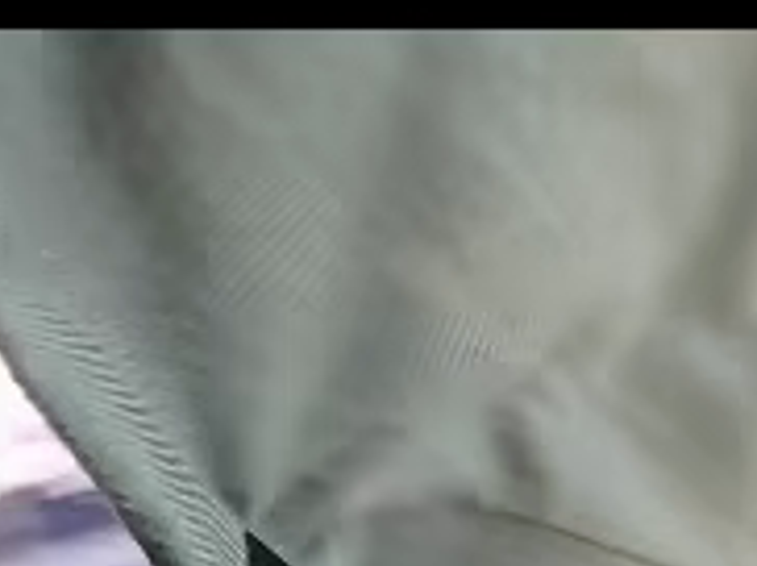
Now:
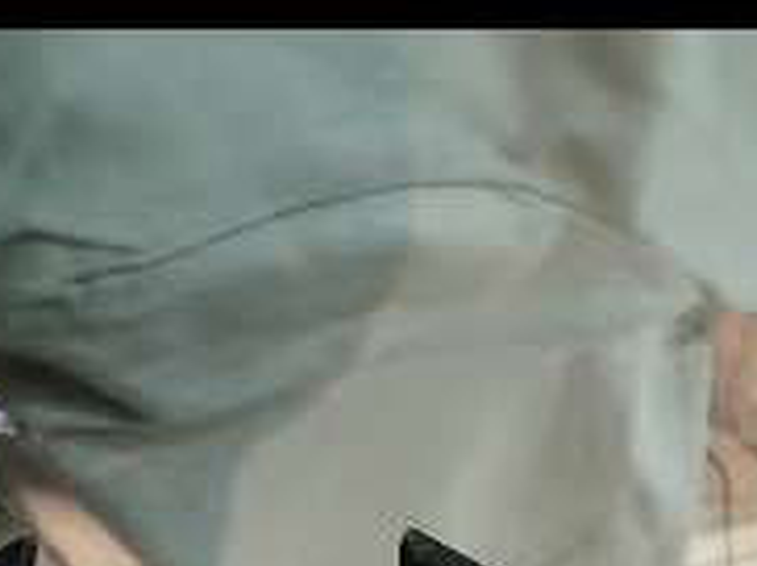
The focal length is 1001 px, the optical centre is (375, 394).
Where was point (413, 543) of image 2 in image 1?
on the gripper
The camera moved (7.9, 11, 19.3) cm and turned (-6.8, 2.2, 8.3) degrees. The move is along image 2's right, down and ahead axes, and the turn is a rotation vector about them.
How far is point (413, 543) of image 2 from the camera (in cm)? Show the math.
In image 1: it moves with the camera, so can't triangulate
Depth by eye ≈ 16.2 cm
